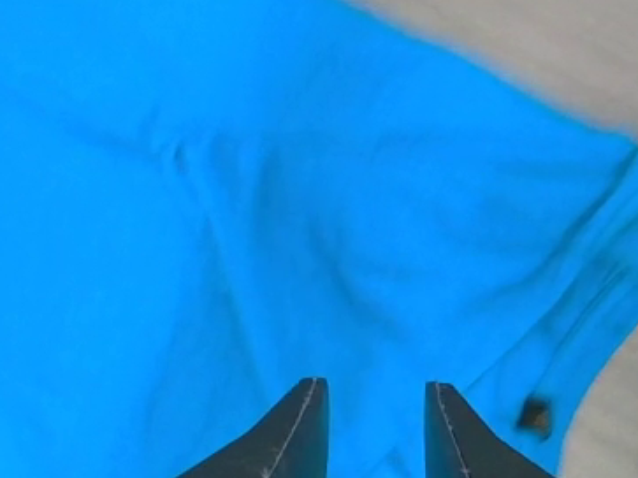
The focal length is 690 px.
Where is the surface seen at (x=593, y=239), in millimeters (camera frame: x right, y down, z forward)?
(124, 0, 303)

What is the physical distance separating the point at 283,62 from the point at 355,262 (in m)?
0.098

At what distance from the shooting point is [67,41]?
0.344 m

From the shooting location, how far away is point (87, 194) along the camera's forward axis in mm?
337

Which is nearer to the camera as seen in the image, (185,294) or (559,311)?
(559,311)

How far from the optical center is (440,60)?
320 millimetres

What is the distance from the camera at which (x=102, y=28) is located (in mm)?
343

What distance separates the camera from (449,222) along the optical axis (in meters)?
0.313

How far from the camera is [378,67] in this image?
32.3 centimetres

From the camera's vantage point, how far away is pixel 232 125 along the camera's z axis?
0.329 m

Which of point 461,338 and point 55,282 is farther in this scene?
point 55,282

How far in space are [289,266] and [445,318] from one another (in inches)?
2.99

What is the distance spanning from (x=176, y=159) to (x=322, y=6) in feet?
0.319

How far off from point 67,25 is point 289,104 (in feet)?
0.367

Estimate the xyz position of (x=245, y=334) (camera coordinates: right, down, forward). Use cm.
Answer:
(-3.4, 4.5, 32.2)

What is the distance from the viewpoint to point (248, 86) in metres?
0.330

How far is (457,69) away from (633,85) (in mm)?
81

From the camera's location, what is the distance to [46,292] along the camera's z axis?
0.335 m

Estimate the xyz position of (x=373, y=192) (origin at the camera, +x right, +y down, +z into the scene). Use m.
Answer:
(0.025, -0.021, 0.318)

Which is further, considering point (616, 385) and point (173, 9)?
point (173, 9)

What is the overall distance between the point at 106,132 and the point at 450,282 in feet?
0.574
